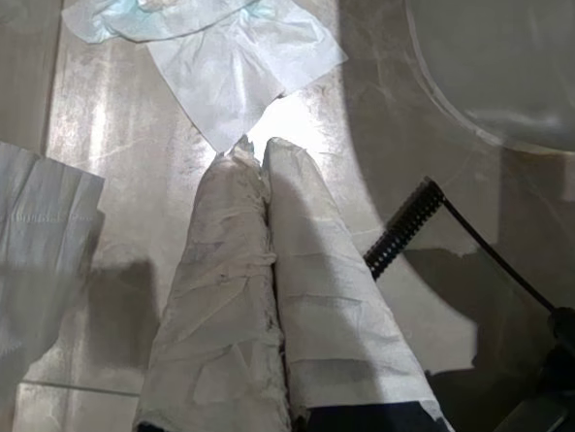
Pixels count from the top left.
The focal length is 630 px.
**Question:** Tell me if the spot at (477, 160) is nearer to the camera than 0.45 m. (Y/N)
**Answer:** N

**Question:** What's the distance to the spot at (98, 416) from the camera position? Measure in metres. Use a full sentence.
**Answer:** The spot at (98, 416) has a depth from the camera of 0.626 m.

**Question:** Judging from the image, how far is the spot at (413, 185) from the spot at (477, 160)? Measure in metres. Use a full sentence.
**Answer:** The direct distance between the spot at (413, 185) and the spot at (477, 160) works out to 0.069 m.

**Question:** What distance is the spot at (413, 185) from the camera at? Measure in metres. Use a full sentence.
**Answer:** The depth of the spot at (413, 185) is 0.654 m.

